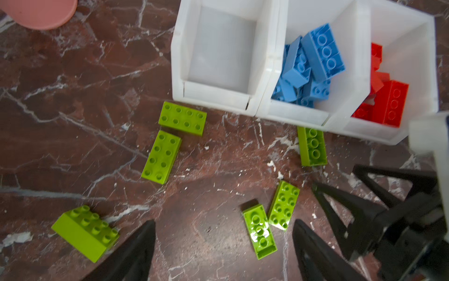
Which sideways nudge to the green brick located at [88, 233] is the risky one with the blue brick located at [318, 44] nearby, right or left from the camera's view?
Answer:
right
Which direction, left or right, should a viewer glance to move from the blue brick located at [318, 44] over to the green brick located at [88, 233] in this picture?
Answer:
left
